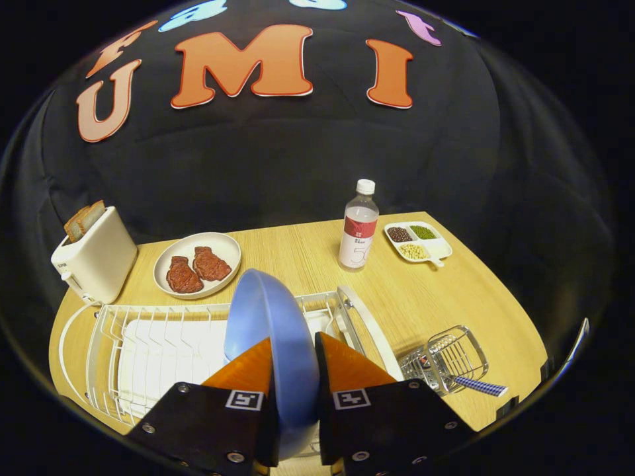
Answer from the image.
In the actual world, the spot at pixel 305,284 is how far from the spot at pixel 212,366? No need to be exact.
The Euclidean distance from the spot at pixel 305,284 to the spot at pixel 212,366 measures 0.23 m.
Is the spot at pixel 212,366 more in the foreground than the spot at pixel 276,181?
yes
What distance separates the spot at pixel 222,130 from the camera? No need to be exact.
The depth of the spot at pixel 222,130 is 0.43 m.
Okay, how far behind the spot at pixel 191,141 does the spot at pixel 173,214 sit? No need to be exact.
Seen from the camera, the spot at pixel 173,214 lies further off than the spot at pixel 191,141 by about 0.11 m.
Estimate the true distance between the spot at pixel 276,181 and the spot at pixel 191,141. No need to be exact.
The actual distance between the spot at pixel 276,181 and the spot at pixel 191,141 is close to 0.27 m.
